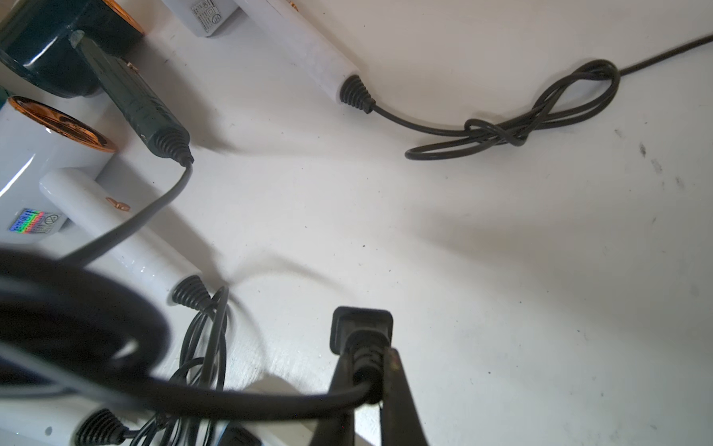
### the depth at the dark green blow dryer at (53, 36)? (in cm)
The camera is 25.4 cm from the dark green blow dryer at (53, 36).

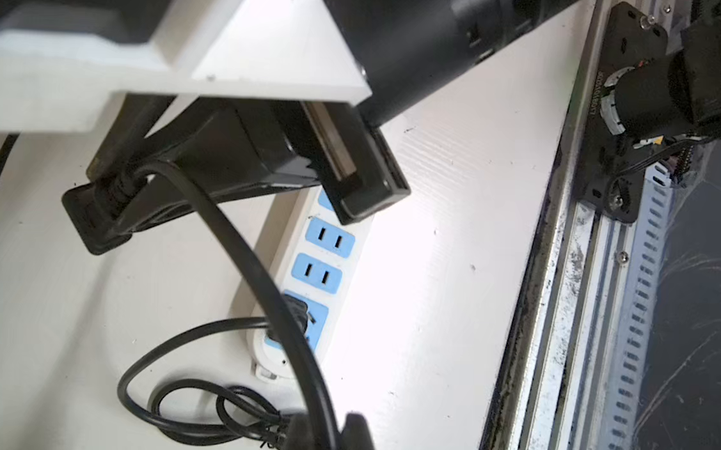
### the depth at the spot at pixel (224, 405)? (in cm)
The camera is 27.5 cm from the spot at pixel (224, 405).

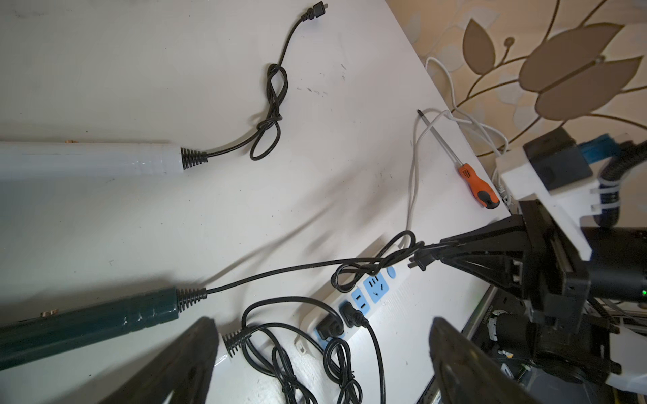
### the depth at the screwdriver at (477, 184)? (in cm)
The camera is 48.3 cm from the screwdriver at (477, 184).

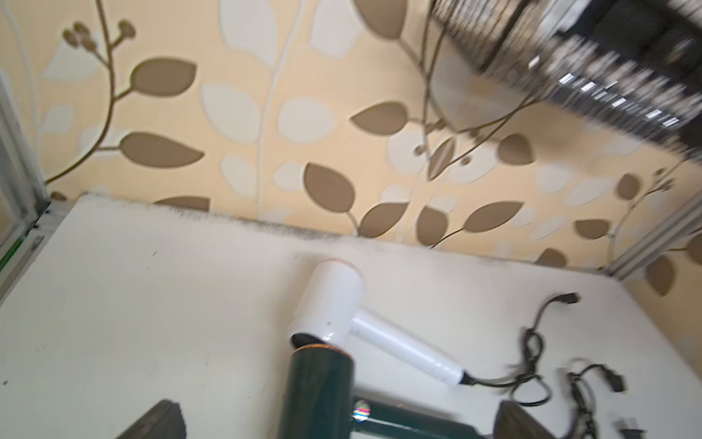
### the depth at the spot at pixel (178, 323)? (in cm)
The camera is 36.8 cm from the spot at pixel (178, 323).

